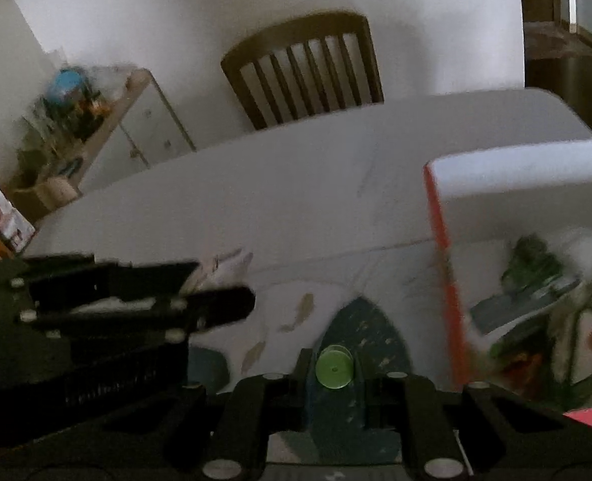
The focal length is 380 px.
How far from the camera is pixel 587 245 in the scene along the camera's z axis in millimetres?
272

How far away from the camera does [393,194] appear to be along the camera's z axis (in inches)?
17.70

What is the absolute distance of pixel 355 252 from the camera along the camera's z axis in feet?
1.35

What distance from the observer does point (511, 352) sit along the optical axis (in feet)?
0.80

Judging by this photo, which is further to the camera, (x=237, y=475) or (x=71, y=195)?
(x=71, y=195)

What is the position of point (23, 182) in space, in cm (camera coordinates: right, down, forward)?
(-83.5, -19.0, 92.0)

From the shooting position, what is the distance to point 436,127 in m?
0.51

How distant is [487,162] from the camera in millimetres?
278

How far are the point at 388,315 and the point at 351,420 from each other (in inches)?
4.06

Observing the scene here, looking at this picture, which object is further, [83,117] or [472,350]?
[83,117]

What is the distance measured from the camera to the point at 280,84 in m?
1.17

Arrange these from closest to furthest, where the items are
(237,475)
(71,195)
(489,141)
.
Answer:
(237,475)
(489,141)
(71,195)

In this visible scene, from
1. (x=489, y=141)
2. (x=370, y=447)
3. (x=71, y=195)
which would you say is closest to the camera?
(x=370, y=447)

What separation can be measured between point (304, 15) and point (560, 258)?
1.05 m

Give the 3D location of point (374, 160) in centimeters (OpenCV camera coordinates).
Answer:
(11.0, -11.6, 52.2)

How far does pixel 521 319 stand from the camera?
250 mm

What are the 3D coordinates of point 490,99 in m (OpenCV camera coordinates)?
(0.301, -0.233, 0.513)

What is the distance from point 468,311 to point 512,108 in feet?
1.22

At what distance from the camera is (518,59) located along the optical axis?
105.1 centimetres

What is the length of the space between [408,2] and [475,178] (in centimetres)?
96.3

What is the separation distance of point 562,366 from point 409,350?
127 millimetres

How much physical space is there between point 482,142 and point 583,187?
19.3cm
